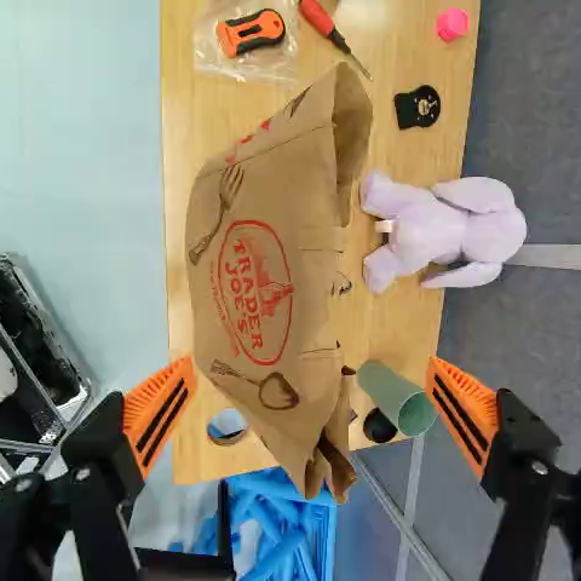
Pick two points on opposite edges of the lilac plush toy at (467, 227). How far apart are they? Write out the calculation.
Physical size ≈ 22.9 cm
Edges: (390, 231), (527, 225)
Size in the image = √((527 − 390)² + (231 − 225)²) = 137 px
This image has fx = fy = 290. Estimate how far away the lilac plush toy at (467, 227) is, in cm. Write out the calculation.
Distance = focal length × physical size ÷ size in the image = 290 × 22.9 ÷ 137 = 48.5 cm
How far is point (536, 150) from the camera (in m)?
0.532
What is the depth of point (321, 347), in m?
0.273
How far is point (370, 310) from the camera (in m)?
0.637
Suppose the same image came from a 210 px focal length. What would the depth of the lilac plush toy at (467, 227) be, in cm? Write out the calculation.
Distance = focal length × physical size ÷ size in the image = 210 × 22.9 ÷ 137 = 35.1 cm
